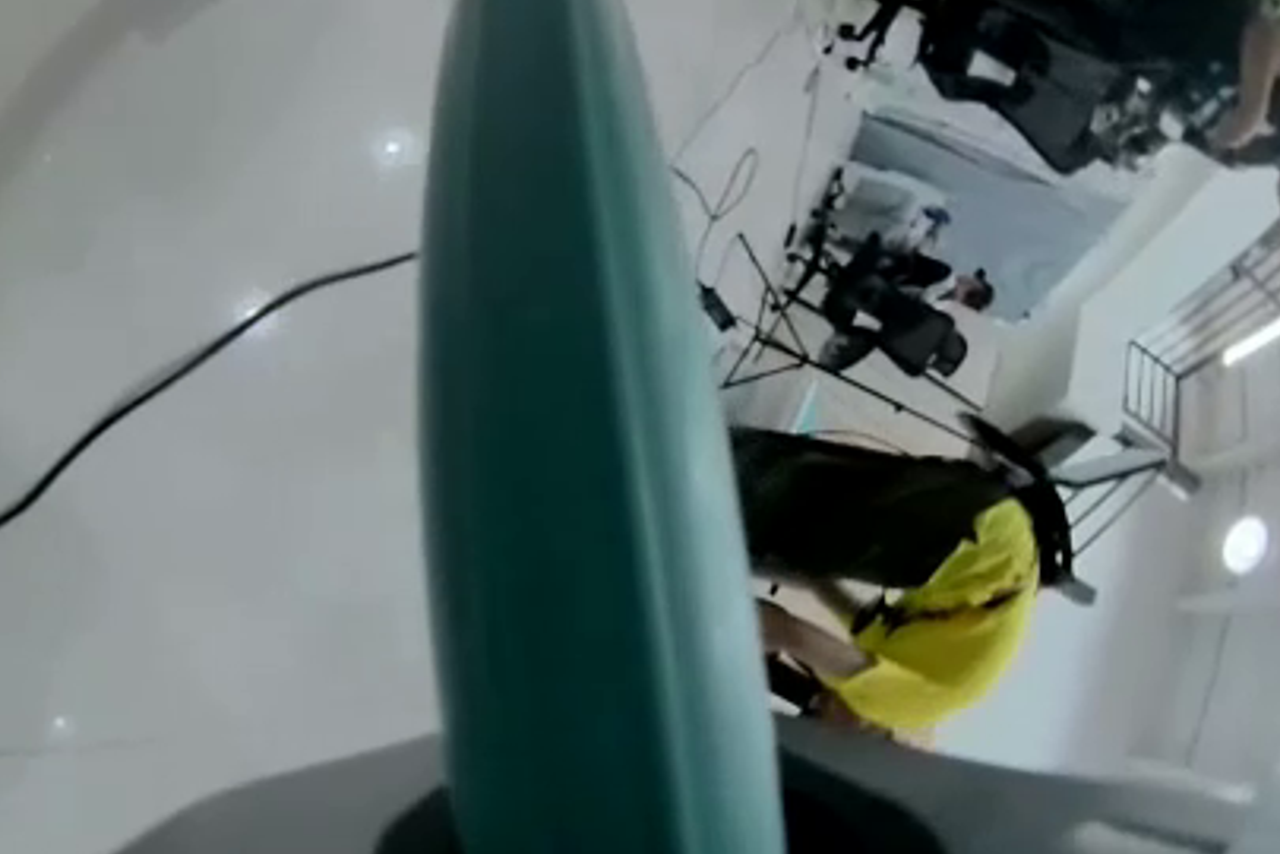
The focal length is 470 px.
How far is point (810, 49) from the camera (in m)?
1.22
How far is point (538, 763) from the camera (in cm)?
5.5
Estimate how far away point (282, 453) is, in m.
0.42
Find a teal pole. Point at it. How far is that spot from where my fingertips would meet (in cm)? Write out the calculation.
Where the fingertips would meet: pixel (670, 696), depth: about 11.0 cm
Teal pole: pixel (614, 776), depth: about 5.5 cm
Ahead = object depth - fingertip depth = 5.5 - 11.0 = -5.5 cm
Right of the fingertips: about -1.1 cm
Down from the fingertips: about -1.5 cm
Distance = sqrt(ahead^2 + right^2 + down^2) = sqrt((-5.5)^2 + (-1.1)^2 + (-1.5)^2) = 5.8 cm
